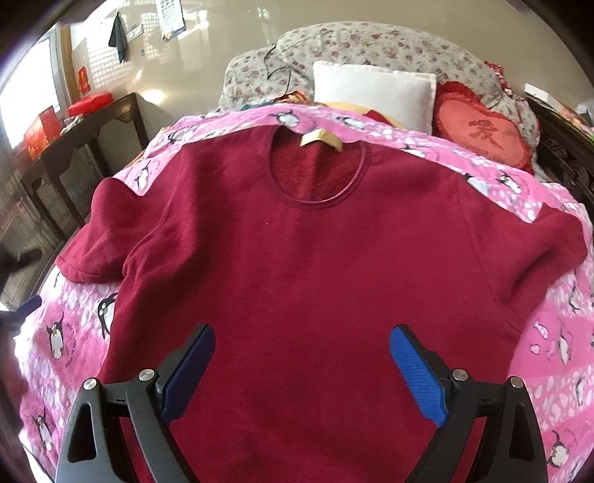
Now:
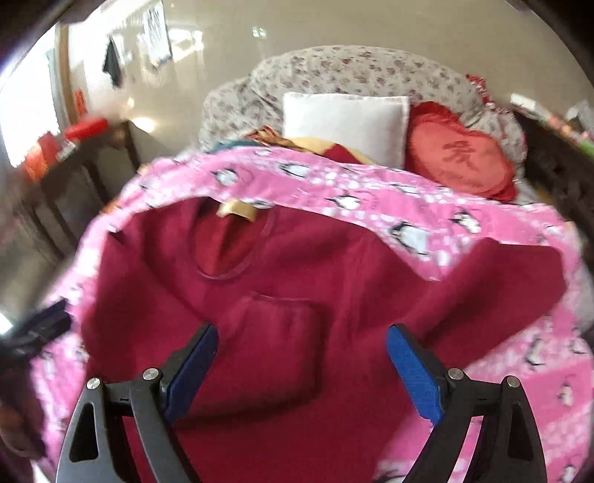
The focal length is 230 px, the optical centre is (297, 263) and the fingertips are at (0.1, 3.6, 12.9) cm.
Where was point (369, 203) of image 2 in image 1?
[434, 156]
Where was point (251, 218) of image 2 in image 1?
[339, 148]
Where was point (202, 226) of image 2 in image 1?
[281, 154]
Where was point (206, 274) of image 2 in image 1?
[299, 198]
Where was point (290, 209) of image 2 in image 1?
[378, 146]
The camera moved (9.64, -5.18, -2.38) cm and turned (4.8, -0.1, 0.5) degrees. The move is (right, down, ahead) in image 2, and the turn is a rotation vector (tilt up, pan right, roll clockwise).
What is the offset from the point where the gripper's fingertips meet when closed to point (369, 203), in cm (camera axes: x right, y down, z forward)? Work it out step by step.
Same point in image 1: (434, 156)
Lens distortion: too large to triangulate
Estimated depth: about 29.5 cm
Right of the camera: about 9.8 cm
Down from the camera: about -8.1 cm
Offset = (right, down, depth) - fingertips = (9.8, -8.1, 29.5) - (0.1, 3.6, 12.9) = (9.7, -11.7, 16.6) cm
Between the fingers? no
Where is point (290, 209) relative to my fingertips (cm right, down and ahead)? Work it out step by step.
Same point in image 1: (378, 146)
Lens distortion: too large to triangulate
Estimated depth: about 25.0 cm
Right of the camera = (x - centre x) * depth / focal length = (290 - 297) * 25.0 / 230 = -0.8 cm
Down from the camera = (y - centre y) * depth / focal length = (209 - 263) * 25.0 / 230 = -5.9 cm
Offset = (right, down, depth) - fingertips = (-0.8, -5.9, 25.0) - (0.1, 3.6, 12.9) = (-0.9, -9.5, 12.1) cm
Between the fingers? no
